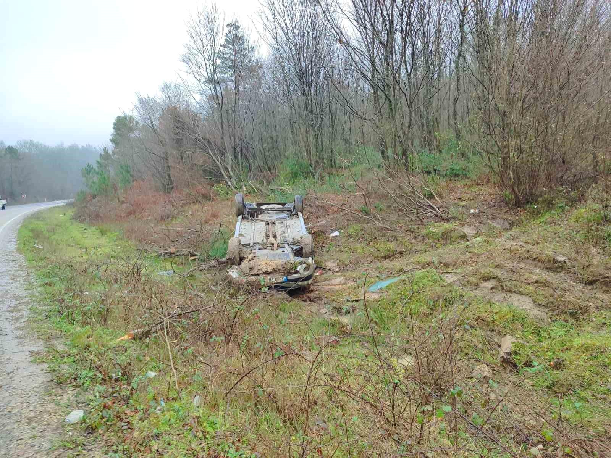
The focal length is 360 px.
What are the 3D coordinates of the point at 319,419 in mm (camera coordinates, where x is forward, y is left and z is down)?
(2643, -100, 1402)

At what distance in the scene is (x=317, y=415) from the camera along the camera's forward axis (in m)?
3.17

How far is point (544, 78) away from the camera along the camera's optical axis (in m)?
7.71

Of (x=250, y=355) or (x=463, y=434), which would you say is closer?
(x=463, y=434)

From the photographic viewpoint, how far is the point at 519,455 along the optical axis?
7.91 ft

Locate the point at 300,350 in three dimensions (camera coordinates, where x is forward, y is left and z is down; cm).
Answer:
(402, 5, 136)

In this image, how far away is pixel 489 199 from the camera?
31.9 feet

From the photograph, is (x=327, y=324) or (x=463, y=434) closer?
(x=463, y=434)

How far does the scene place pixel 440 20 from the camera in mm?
12000

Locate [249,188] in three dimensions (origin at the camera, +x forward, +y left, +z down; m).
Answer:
(18.12, 2.84, -2.05)

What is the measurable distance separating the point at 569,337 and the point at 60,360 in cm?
580

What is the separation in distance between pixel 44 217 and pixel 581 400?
26.4 meters

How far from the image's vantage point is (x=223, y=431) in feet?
9.50

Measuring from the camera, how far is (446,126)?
50.1 ft

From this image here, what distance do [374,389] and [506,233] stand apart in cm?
593

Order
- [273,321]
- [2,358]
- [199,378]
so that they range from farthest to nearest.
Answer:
[273,321] → [2,358] → [199,378]

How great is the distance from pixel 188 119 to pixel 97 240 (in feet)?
29.4

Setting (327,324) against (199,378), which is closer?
(199,378)

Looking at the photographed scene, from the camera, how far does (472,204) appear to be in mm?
9641

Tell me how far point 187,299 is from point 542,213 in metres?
7.67

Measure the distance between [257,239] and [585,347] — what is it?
20.4 ft

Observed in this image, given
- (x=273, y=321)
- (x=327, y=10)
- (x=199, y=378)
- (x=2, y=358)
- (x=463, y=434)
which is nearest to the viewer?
(x=463, y=434)

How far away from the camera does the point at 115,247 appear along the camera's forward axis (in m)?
13.0
